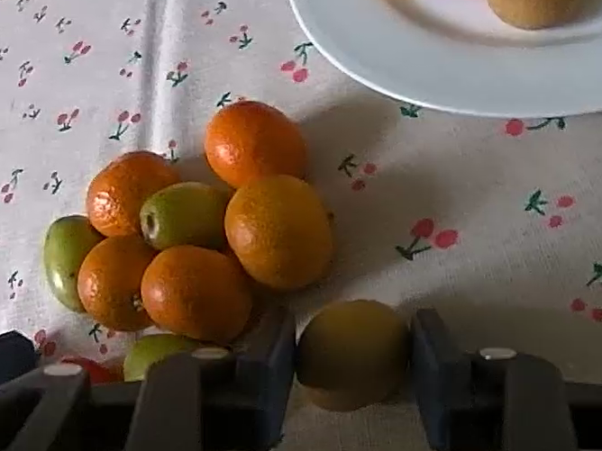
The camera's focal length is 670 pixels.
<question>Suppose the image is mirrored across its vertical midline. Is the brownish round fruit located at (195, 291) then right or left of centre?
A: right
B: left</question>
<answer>A</answer>
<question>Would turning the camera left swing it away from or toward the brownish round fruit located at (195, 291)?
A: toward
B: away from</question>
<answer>A</answer>
